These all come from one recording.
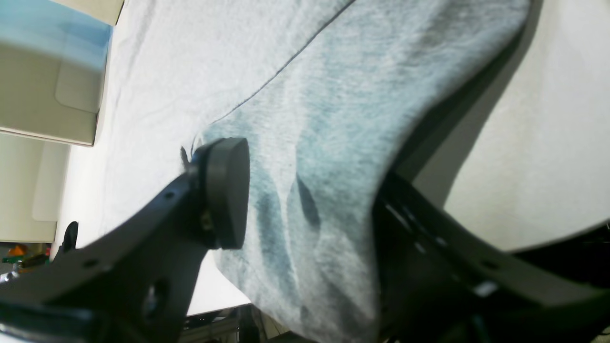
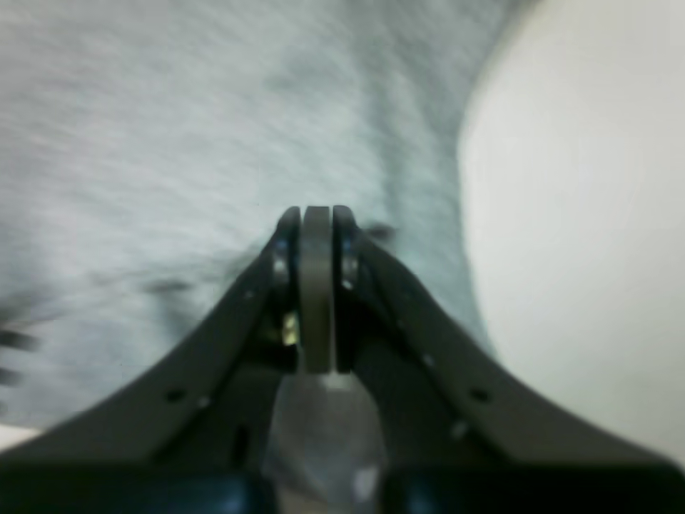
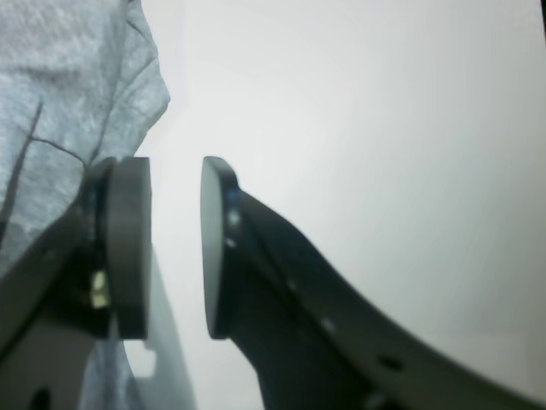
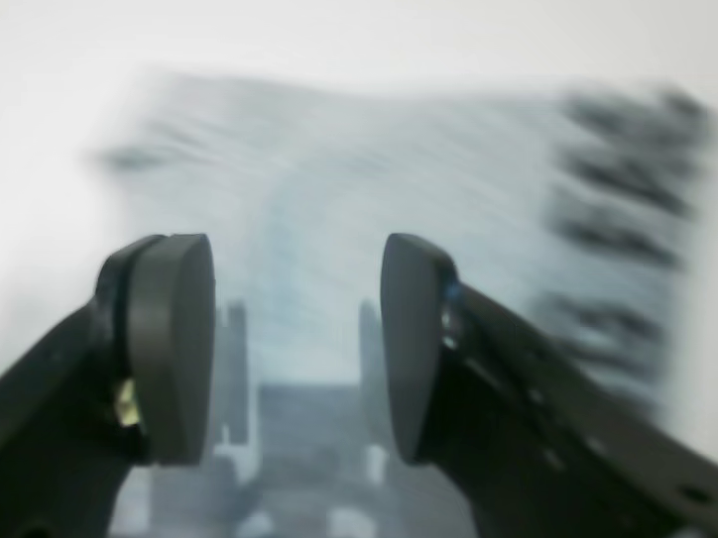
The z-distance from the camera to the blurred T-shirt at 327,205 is twenty-three centimetres.
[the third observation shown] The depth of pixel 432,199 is twenty-eight centimetres.
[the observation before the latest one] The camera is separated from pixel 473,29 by thirty centimetres.
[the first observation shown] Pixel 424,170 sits nine centimetres from the camera.
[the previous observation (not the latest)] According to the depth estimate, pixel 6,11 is sixteen centimetres from the camera.
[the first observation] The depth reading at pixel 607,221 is seven centimetres.
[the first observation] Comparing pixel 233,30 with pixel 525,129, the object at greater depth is pixel 233,30.
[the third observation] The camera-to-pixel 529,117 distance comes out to thirty-two centimetres.
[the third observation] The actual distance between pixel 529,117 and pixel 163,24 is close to twenty-five centimetres.
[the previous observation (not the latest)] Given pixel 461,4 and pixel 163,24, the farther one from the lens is pixel 461,4.
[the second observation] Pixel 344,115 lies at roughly fourteen centimetres from the camera.
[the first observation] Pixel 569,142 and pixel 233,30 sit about twenty-two centimetres from each other.
